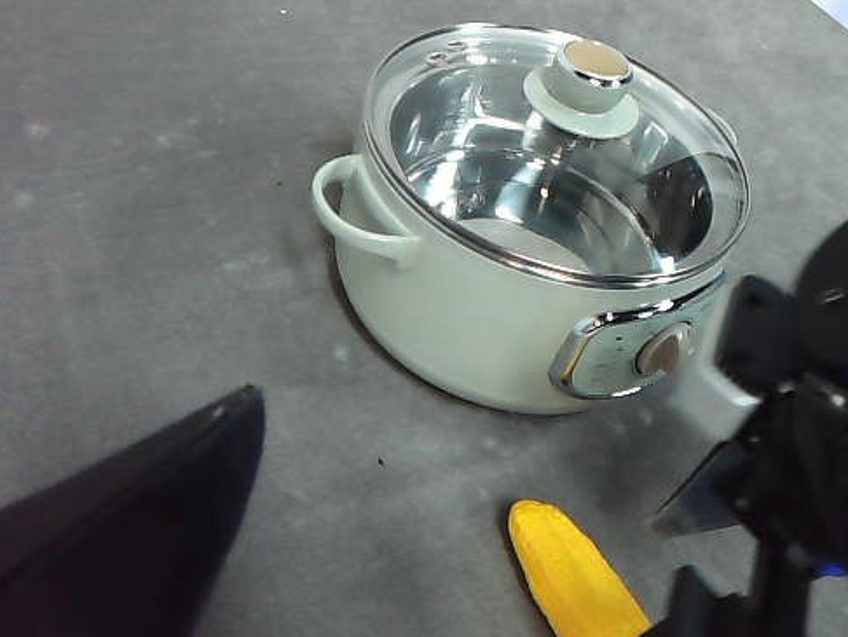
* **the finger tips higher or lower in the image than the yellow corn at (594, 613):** higher
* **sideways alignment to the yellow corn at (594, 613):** right by 0.029 meters
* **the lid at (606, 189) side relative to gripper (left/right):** right
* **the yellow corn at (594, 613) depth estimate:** 0.373 meters
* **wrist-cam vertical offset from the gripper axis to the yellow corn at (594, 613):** down by 0.220 meters
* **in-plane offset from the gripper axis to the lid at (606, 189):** right by 0.054 meters and down by 0.089 meters
